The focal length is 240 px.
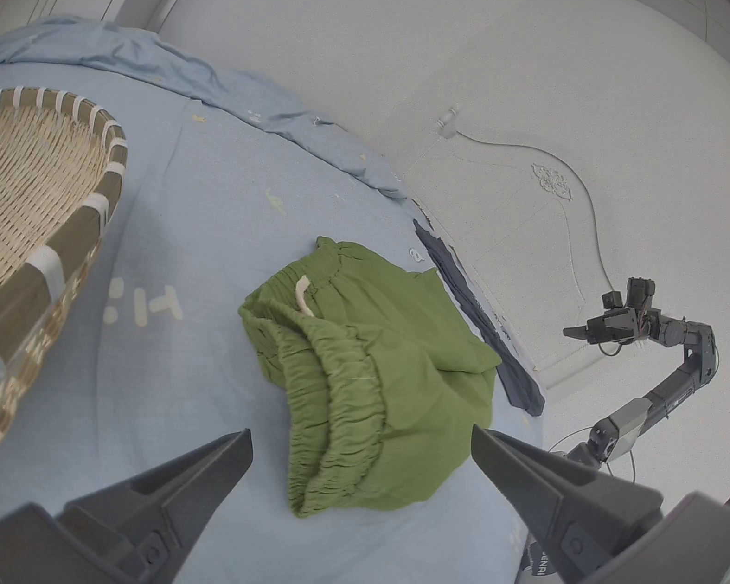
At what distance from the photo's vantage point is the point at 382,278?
0.927 feet

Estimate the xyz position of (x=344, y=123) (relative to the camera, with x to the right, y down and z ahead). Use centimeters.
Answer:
(-13.9, -117.1, 148.9)

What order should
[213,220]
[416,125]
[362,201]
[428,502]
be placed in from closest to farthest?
[428,502] < [213,220] < [362,201] < [416,125]

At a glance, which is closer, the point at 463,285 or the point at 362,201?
the point at 362,201

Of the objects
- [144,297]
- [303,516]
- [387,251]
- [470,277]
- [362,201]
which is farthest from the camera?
[470,277]

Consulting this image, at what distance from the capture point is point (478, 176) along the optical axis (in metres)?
1.034

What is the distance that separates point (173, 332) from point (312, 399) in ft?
0.327

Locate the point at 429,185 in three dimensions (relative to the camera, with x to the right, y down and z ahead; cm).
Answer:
(34.1, -56.8, 121.0)

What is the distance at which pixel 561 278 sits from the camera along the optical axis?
77.4 cm

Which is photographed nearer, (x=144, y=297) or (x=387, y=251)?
(x=144, y=297)

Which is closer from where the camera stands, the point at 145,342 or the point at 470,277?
the point at 145,342

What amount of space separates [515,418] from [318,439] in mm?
521

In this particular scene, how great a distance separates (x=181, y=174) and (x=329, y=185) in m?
0.328

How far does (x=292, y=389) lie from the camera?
9.7 centimetres

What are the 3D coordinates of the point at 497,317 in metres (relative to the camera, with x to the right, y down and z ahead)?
(0.546, 0.099, 0.912)

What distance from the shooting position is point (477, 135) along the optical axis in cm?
105.2

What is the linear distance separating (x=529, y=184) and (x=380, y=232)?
831 mm

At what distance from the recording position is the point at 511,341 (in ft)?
2.830

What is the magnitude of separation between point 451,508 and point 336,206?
47.7 centimetres

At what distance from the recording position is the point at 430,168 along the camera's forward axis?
3.983 feet

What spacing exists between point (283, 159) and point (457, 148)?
1064mm

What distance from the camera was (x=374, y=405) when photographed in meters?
0.098

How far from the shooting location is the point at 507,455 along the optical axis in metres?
0.063
